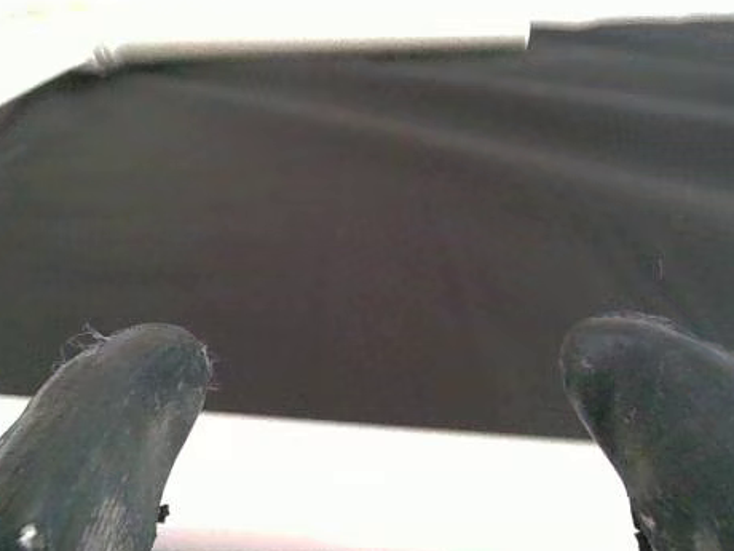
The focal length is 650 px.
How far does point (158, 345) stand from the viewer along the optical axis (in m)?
0.086

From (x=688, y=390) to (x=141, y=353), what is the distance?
0.066m

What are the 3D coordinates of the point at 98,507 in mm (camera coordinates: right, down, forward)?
(-27, 23, 63)

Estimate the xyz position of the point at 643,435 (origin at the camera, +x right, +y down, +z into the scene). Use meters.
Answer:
(0.033, 0.019, 0.079)

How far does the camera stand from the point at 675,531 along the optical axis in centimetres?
7.3

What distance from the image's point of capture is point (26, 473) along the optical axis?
0.059m

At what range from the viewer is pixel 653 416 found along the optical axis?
78mm

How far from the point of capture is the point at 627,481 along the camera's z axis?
3.33 inches

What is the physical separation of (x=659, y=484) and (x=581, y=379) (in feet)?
0.073

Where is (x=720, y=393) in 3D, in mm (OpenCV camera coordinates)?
(38, 13, 71)

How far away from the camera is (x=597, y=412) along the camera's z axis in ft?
0.301

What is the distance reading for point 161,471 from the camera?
0.081 meters

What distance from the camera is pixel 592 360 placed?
0.093 meters

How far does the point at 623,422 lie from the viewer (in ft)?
0.277
